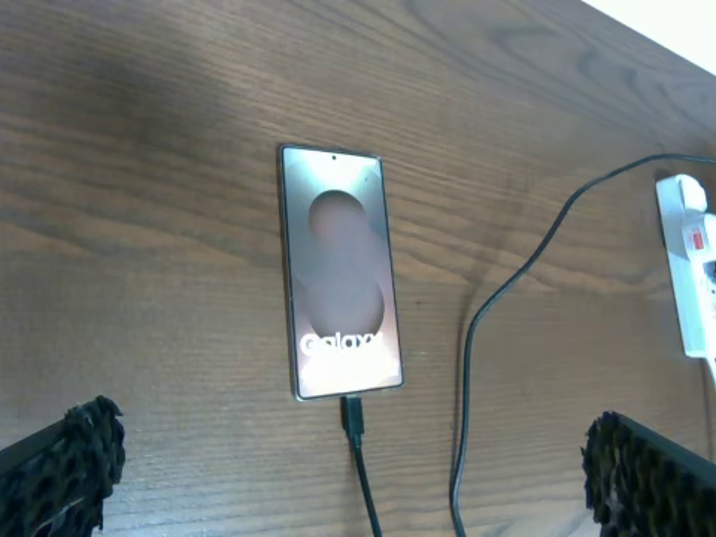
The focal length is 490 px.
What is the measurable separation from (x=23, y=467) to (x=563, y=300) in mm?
438

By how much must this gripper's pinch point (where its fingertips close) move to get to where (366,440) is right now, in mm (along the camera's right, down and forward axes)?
(7, 77, 217)

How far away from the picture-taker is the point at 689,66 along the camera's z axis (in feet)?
2.257

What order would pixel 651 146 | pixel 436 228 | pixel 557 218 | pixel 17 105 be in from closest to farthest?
pixel 17 105 < pixel 436 228 < pixel 557 218 < pixel 651 146

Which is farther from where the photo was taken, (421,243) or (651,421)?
(651,421)

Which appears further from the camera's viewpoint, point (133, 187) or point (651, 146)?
point (651, 146)

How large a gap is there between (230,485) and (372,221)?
188 millimetres

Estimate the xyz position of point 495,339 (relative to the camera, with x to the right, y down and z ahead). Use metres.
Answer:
(0.110, 0.057, 0.388)

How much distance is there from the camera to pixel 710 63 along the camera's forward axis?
2.289ft

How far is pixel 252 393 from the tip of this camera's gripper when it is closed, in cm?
20.0

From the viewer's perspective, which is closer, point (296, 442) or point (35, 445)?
point (35, 445)

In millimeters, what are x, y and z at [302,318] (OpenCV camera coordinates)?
(-35, 31, 302)

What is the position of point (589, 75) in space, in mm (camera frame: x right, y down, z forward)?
(260, -217, 542)

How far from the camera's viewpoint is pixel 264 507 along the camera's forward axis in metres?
0.272

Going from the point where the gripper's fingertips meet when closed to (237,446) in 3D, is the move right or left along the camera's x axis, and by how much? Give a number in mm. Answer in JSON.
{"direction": "left", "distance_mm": 66}

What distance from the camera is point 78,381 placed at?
238 millimetres

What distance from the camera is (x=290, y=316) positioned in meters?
0.301

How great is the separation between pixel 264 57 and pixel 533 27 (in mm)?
320

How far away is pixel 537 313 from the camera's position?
42.0 cm

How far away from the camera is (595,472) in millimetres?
94

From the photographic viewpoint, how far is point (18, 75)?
0.822ft

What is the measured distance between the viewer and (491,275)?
40.0 cm

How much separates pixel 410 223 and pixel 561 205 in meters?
0.188

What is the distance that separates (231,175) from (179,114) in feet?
0.154

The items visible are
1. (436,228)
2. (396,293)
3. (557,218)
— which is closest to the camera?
(396,293)

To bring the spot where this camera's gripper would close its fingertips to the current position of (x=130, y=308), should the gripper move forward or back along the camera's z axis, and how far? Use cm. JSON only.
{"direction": "forward", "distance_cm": 16.2}

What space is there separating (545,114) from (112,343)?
17.16 inches
